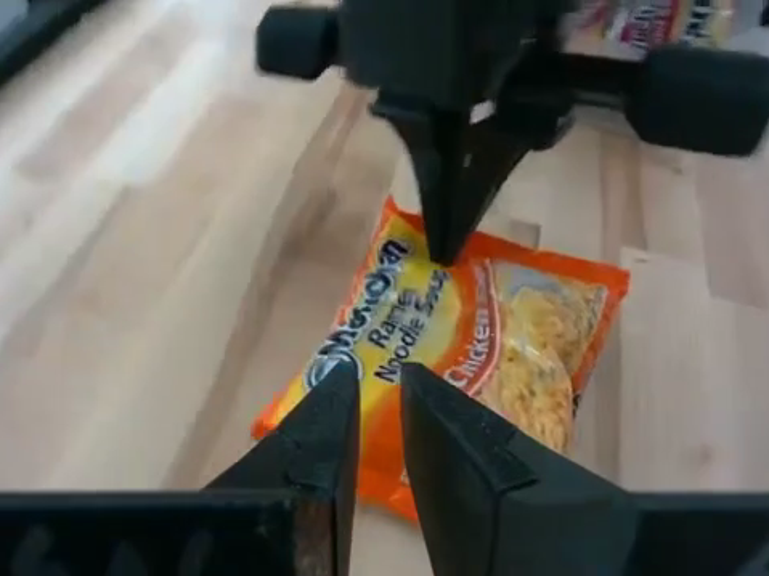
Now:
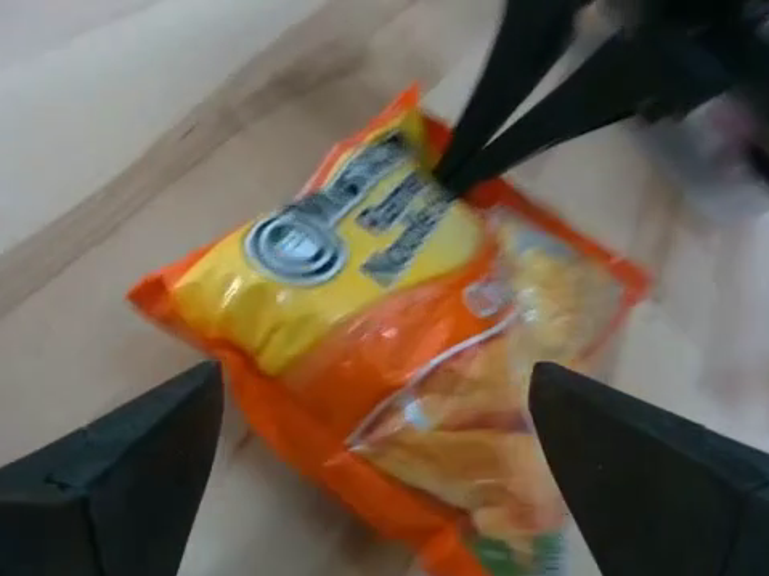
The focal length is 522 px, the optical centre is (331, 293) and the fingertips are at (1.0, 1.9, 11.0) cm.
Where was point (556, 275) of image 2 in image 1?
[543, 306]
